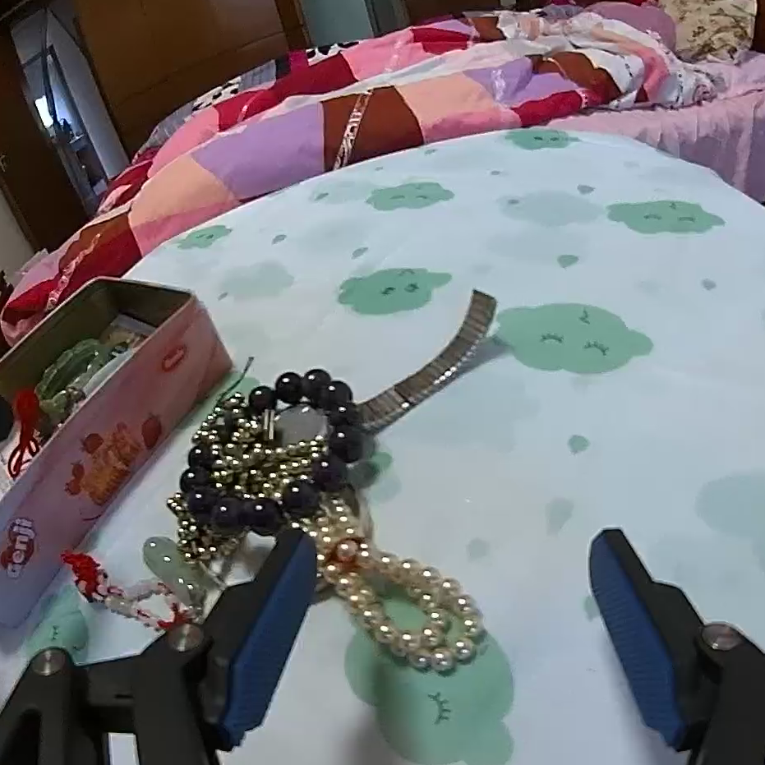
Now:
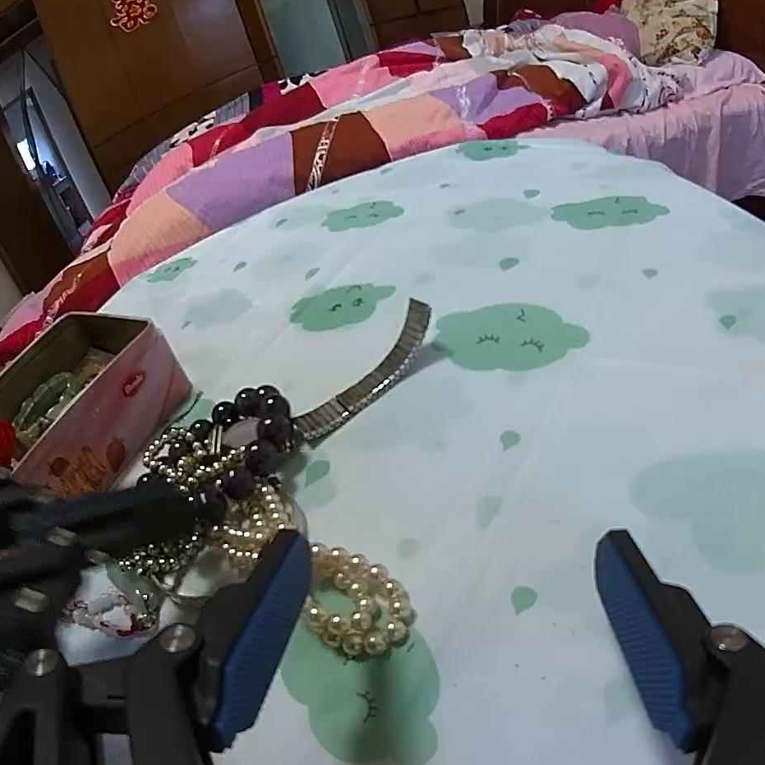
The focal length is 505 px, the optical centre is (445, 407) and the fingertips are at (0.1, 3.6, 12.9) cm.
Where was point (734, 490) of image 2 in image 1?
out of view
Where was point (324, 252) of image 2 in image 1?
[372, 231]
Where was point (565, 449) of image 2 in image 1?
[633, 458]
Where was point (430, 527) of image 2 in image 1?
[500, 528]
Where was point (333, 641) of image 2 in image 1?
[399, 653]
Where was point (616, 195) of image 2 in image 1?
[671, 200]
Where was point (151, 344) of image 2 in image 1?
[193, 318]
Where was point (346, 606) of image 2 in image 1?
[416, 619]
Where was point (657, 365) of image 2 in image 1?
[719, 380]
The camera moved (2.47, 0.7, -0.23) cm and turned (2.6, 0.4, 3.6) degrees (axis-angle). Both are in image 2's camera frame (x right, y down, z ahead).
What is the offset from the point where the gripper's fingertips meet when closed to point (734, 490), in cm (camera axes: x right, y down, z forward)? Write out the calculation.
Match in image 1: out of view, so can't triangulate
Estimated depth ≈ 13.5 cm
Right of the camera ≈ 8.8 cm
Down from the camera ≈ 2.5 cm
From the fingertips = (right, down, depth) − fingertips = (8.8, 2.5, 13.5) − (0.1, 3.6, 12.9) = (8.7, -1.1, 0.6) cm
Is that point where the fingertips would close? no
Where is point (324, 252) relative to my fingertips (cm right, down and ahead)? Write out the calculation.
Match in image 1: (372, 231)
Lens distortion: too large to triangulate
Estimated depth ≈ 33.4 cm
Right of the camera ≈ -8.5 cm
Down from the camera ≈ -10.8 cm
From the fingertips = (right, down, depth) − fingertips = (-8.5, -10.8, 33.4) − (0.1, 3.6, 12.9) = (-8.6, -14.4, 20.5) cm
Is that point where the fingertips would close? no
